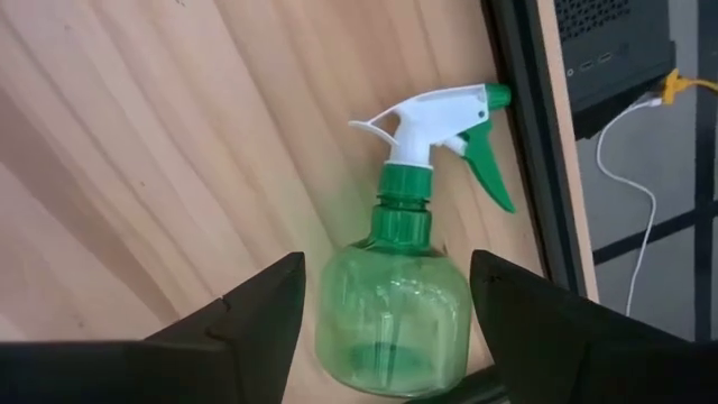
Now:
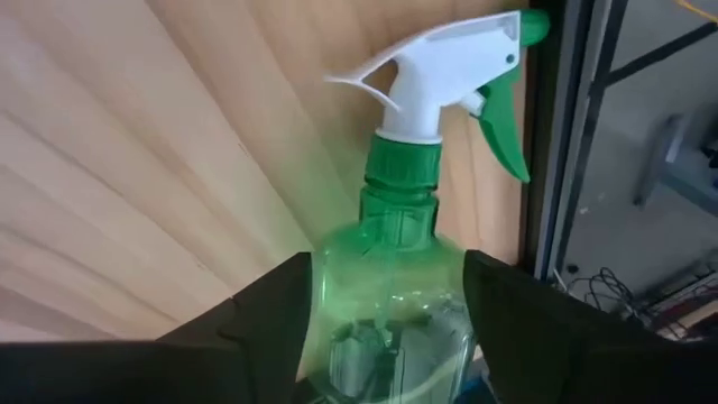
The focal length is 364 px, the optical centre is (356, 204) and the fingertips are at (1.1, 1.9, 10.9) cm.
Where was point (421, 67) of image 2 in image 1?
[413, 117]
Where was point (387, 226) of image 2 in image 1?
[386, 225]
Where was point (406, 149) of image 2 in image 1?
[402, 169]
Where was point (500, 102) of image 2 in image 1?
[479, 146]
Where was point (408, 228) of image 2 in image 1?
[403, 227]
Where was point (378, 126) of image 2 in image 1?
[386, 158]
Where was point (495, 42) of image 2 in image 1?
[468, 103]
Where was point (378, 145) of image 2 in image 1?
[385, 169]
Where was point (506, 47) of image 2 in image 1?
[477, 107]
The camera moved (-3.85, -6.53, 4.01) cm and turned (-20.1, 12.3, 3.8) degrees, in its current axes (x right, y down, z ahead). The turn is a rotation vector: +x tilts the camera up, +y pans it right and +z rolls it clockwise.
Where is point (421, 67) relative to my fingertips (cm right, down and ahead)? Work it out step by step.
In image 1: (413, 117)
Lens distortion: small
With the camera's turn undone = (413, 117) rotated by (20.1, -12.3, -3.8) degrees = (325, -38)
Shift in y = -38 - 67 = -105 px
Pixels from centre = -38 - 204 = -242 px
Depth = (focal length * move down - pixels from centre * move ahead) / shift = (364 * (-6.53) - (-242) * 4.01) / (-105) = (-2376.92 - (-970.42)) / (-105) = -1406.5 / (-105) = 13.4 cm
Right of the camera = (x - centre x) * depth / focal length = (421 - 356) * 13.4 / 364 = 2.4 cm
Down from the camera = (y - centre y) * depth / focal length = (67 - 204) * 13.4 / 364 = -5.0 cm
Offset = (right, down, depth) - fingertips = (2.4, -5.0, 13.4) - (1.1, 1.9, 10.9) = (1.3, -6.9, 2.5) cm
If I closed now, would that point be between the fingertips? no
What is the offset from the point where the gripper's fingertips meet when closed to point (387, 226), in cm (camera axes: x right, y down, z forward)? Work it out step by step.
In image 1: (386, 225)
Lens distortion: small
With the camera's turn undone = (386, 225) rotated by (20.1, -12.3, -3.8) degrees = (303, 94)
Shift in y = 94 - 226 = -132 px
Pixels from centre = 94 - 204 = -110 px
Depth = (focal length * move down - pixels from centre * move ahead) / shift = (364 * (-6.53) - (-110) * 4.01) / (-132) = (-2376.92 - (-441.1)) / (-132) = -1935.82 / (-132) = 14.7 cm
Right of the camera = (x - centre x) * depth / focal length = (387 - 356) * 14.7 / 364 = 1.3 cm
Down from the camera = (y - centre y) * depth / focal length = (226 - 204) * 14.7 / 364 = 0.9 cm
Offset = (right, down, depth) - fingertips = (1.3, 0.9, 14.7) - (1.1, 1.9, 10.9) = (0.2, -1.0, 3.8) cm
If I closed now, would that point be between the fingertips? no
